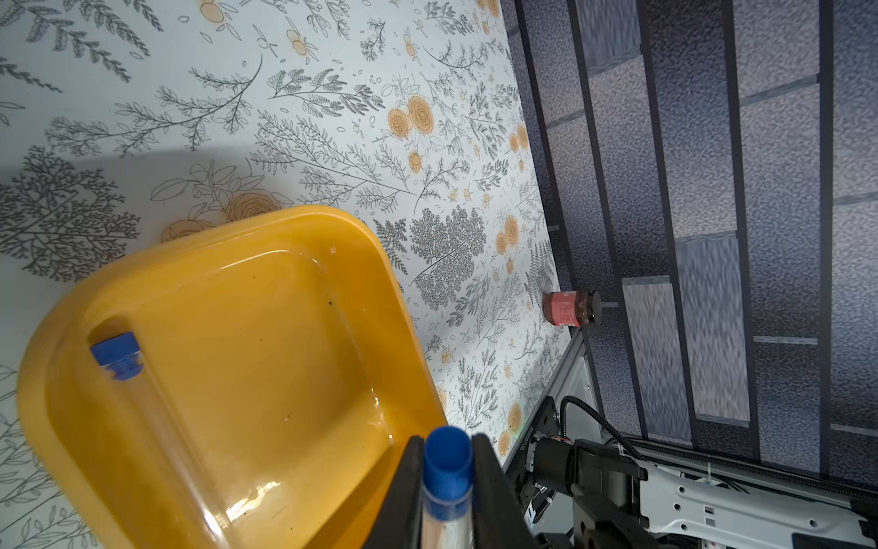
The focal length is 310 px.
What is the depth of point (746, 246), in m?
0.479
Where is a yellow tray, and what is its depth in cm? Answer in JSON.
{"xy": [263, 311], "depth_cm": 21.1}
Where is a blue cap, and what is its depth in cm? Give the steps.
Position in the image: (117, 351)
Edge pixels: (111, 338), (127, 378)
Span in pixels = sqrt((127 - 111)^2 + (378 - 338)^2) = 43 px
True span: about 2.0 cm
Depth = focal length * true span / span in pixels = 310 * 2.0 / 43 = 14.4 cm
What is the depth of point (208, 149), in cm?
19.6
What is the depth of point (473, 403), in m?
0.383
